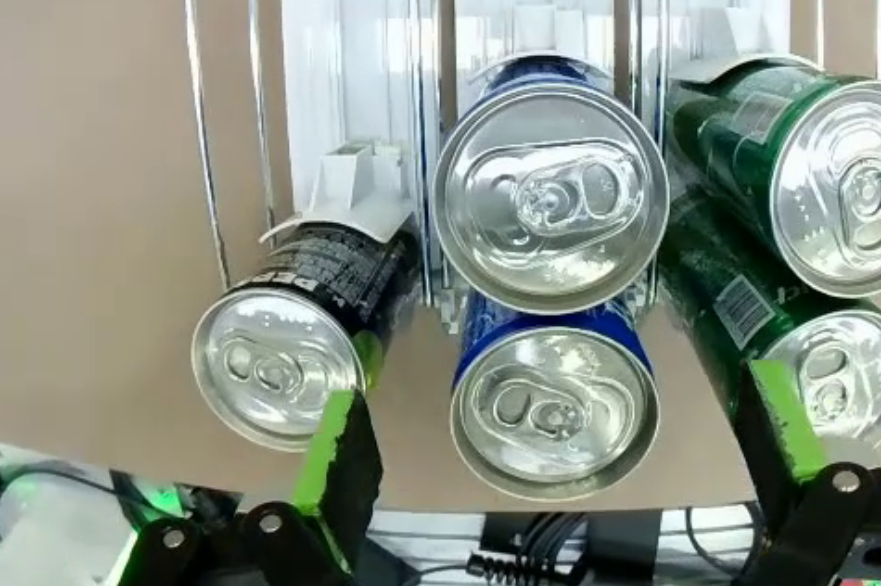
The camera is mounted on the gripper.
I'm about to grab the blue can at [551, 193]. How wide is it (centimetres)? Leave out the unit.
5.0
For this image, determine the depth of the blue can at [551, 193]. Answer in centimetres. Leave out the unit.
14.0
